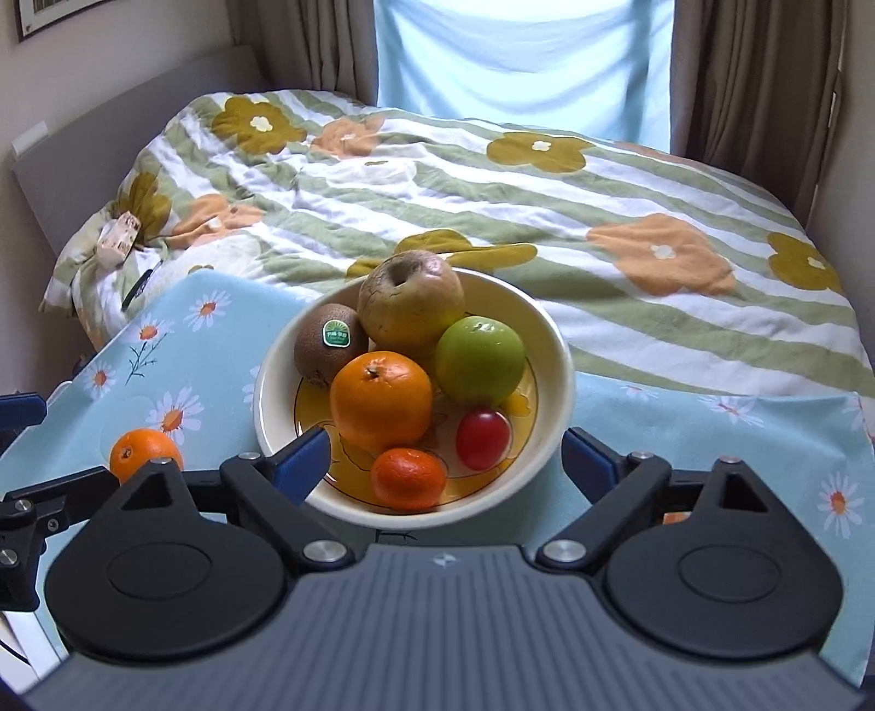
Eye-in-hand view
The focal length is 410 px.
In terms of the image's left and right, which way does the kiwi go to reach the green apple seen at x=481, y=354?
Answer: right
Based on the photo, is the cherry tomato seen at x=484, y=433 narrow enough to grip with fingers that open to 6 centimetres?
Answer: yes
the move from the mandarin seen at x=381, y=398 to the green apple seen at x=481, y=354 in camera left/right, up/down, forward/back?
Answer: 5.3 centimetres right; 2.2 centimetres up; 1.7 centimetres forward
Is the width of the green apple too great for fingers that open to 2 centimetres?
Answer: yes
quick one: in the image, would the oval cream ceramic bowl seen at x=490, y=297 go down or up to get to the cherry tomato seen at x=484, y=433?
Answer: down
